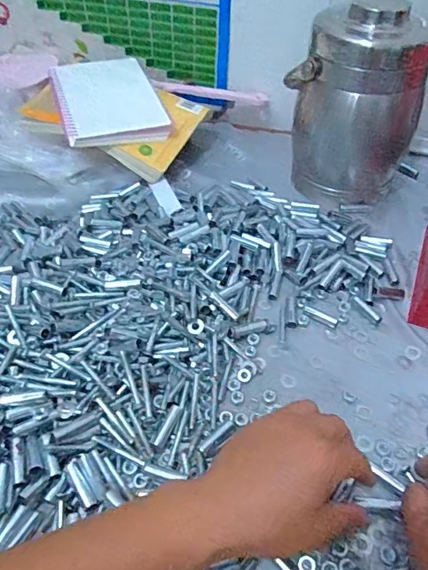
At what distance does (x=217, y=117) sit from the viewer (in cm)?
83.0

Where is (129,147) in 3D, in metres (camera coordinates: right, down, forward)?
(-0.122, -0.198, 0.657)

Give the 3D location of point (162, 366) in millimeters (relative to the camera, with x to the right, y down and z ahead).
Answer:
(-50, 80, 440)

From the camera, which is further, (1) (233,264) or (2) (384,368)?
(1) (233,264)

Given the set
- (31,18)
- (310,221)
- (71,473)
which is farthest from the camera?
(31,18)

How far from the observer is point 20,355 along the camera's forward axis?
1.431ft

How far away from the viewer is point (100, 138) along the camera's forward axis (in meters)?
0.644

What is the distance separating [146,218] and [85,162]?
0.553 feet

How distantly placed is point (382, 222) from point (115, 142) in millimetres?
391

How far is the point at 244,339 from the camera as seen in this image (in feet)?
1.560

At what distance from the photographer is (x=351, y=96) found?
57.0cm

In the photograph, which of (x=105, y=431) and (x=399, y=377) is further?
(x=399, y=377)

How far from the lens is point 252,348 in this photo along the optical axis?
1.546 ft

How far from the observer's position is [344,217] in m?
0.618

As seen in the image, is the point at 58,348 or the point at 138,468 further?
the point at 58,348

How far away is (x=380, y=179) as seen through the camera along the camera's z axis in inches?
24.99

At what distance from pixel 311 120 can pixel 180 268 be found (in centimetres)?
27.9

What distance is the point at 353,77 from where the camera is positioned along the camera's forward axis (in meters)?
0.556

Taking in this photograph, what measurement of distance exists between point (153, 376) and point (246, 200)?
0.988ft

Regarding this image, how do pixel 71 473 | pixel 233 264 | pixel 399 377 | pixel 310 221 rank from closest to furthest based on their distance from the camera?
pixel 71 473
pixel 399 377
pixel 233 264
pixel 310 221

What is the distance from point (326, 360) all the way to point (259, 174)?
0.371 metres

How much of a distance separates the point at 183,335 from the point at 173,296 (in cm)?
4.5

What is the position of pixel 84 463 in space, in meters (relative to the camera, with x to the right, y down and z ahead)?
(-0.108, 0.149, 0.370)
